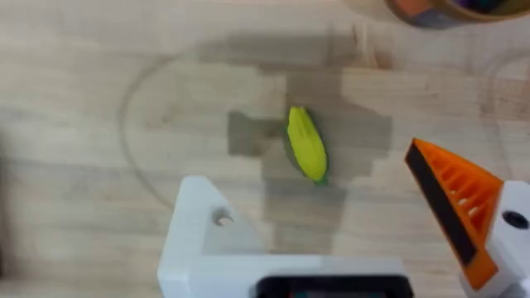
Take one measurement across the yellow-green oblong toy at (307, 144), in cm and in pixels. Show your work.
Real size: about 3.5 cm
Edge pixels: (292, 151), (322, 139)
Apparent size = sqrt((322 - 292)^2 + (151 - 139)^2) = 32 px
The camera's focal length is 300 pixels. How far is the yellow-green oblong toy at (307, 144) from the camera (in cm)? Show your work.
Depth = focal length * real size / apparent size = 300 * 3.5 / 32 = 32.8 cm
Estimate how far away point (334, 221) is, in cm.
36.9
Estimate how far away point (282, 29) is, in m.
0.34
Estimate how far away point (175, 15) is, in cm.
33.6
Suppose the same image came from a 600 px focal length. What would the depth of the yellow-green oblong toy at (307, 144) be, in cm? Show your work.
Depth = focal length * real size / apparent size = 600 * 3.5 / 32 = 65.6 cm
